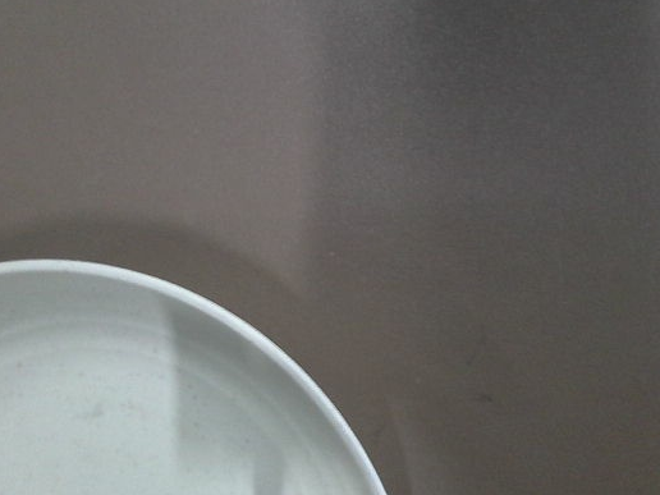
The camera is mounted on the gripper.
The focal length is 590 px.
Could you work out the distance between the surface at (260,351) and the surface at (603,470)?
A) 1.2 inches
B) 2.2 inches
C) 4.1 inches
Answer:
C)
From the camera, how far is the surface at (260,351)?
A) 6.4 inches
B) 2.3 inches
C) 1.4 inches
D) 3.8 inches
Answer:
A)
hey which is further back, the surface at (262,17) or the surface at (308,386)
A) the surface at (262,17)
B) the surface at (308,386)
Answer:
A)
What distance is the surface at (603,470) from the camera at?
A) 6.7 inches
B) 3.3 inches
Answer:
A)
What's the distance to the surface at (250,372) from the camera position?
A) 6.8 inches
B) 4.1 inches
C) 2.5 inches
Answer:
A)
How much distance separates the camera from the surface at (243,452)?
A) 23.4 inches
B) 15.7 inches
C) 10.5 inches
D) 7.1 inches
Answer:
D)
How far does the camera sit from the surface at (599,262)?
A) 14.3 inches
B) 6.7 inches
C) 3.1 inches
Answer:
B)
